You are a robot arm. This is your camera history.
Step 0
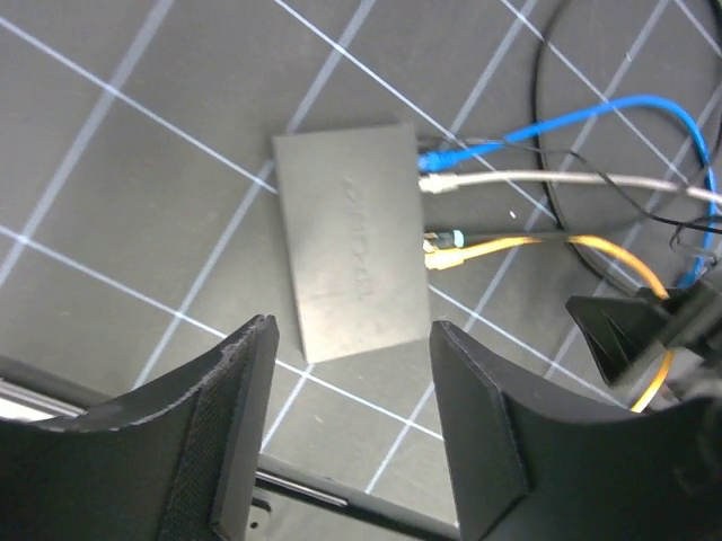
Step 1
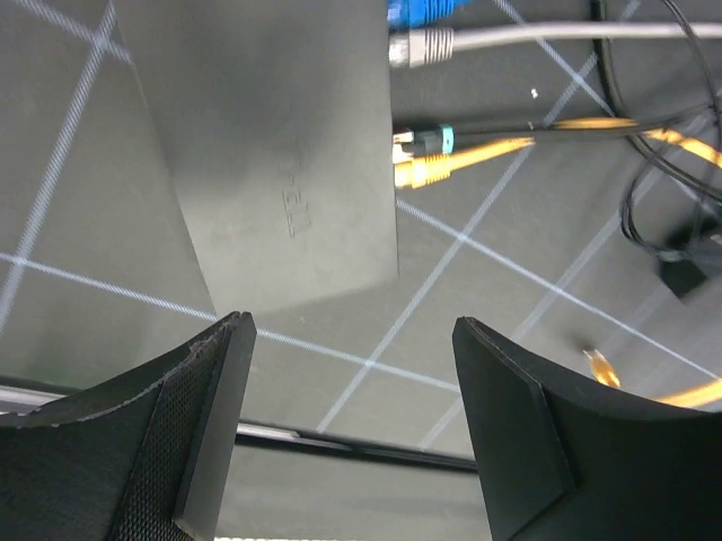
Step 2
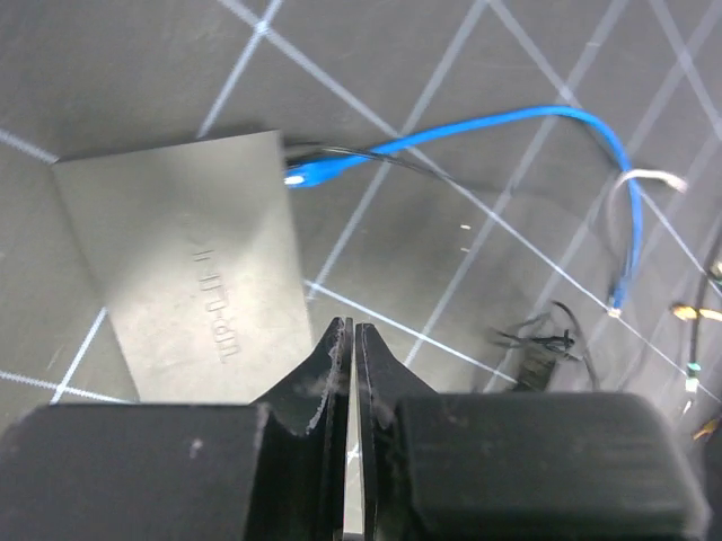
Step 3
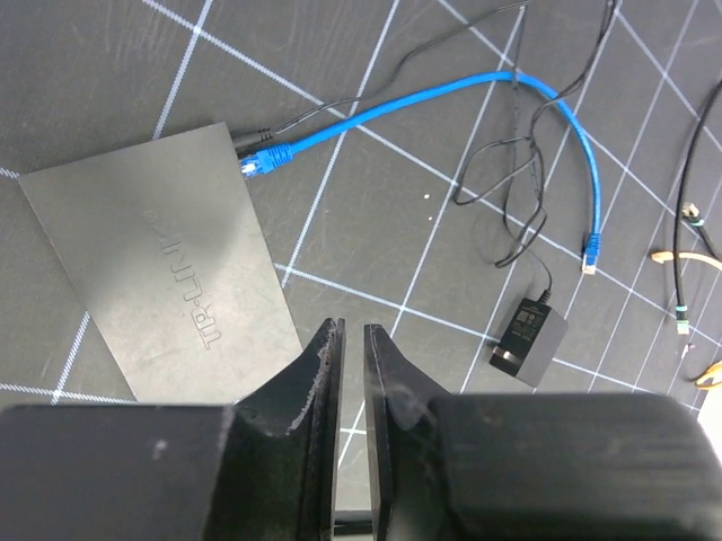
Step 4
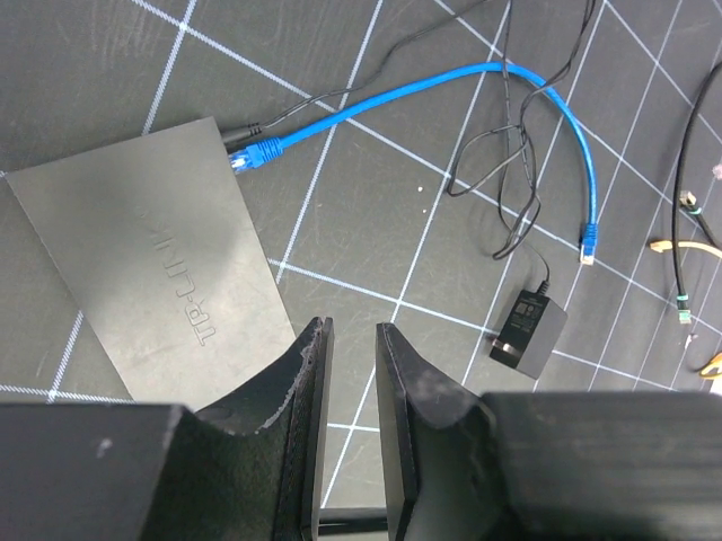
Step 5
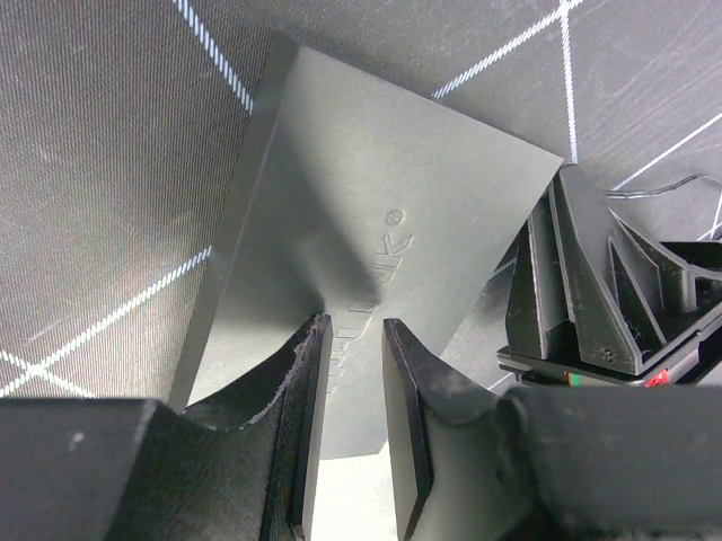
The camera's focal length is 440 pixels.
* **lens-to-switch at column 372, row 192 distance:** 13 cm.
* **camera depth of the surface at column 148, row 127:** 12 cm.
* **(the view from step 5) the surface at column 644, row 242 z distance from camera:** 18 cm.
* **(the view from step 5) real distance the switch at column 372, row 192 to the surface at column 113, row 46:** 7 cm.
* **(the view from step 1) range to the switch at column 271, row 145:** 19 cm.
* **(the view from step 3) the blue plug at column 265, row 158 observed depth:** 26 cm.
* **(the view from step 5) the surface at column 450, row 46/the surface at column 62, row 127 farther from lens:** The surface at column 450, row 46.
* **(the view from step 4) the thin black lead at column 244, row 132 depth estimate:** 25 cm.
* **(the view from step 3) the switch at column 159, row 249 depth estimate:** 23 cm.
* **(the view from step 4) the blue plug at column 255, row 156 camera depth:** 26 cm.
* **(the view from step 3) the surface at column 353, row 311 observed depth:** 33 cm.
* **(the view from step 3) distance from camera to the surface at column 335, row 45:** 28 cm.
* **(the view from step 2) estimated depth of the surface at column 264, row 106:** 24 cm.
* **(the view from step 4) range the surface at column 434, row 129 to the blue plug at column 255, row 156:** 15 cm.
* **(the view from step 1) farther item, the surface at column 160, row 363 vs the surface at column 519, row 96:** The surface at column 519, row 96.
